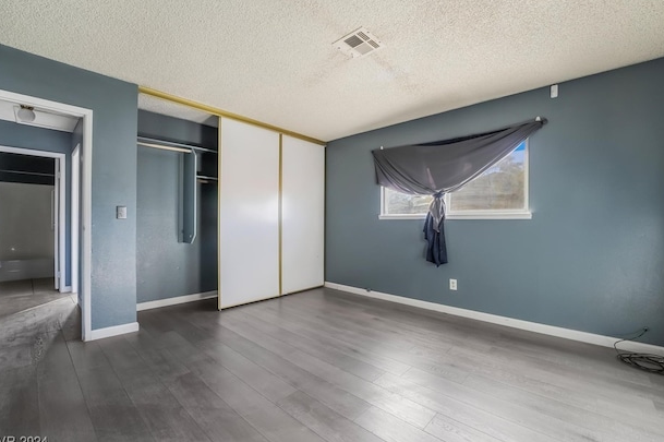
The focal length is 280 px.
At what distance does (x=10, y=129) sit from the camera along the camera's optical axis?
3.70m

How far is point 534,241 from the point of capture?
2812 mm

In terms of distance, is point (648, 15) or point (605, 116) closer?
point (648, 15)

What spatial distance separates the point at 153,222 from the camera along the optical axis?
11.9ft

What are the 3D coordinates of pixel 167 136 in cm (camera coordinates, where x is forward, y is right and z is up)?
(369, -216, 110)

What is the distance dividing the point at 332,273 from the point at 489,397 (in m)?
3.20

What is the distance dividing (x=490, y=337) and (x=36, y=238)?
833 centimetres

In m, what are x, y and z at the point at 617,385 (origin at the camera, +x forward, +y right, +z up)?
(1.85, 1.93, -1.11)

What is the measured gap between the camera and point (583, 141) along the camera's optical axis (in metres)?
2.59

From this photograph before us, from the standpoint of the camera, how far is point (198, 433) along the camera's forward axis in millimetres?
1439

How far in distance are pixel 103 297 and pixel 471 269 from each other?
383 centimetres

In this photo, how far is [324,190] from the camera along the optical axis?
4.90m

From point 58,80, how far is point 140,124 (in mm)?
1009

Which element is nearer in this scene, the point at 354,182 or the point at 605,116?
the point at 605,116

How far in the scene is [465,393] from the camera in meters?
1.78

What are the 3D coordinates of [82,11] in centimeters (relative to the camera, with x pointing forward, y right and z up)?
(187, -165, 138)

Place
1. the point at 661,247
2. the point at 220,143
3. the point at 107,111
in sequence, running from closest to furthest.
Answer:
the point at 661,247 < the point at 107,111 < the point at 220,143

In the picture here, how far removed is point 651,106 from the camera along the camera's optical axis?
232cm

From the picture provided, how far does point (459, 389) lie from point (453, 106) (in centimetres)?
297

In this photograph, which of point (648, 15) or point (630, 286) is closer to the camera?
point (648, 15)

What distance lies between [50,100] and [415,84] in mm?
3310

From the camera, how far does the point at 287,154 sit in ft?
14.1

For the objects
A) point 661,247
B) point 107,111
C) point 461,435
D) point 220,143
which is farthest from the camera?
point 220,143
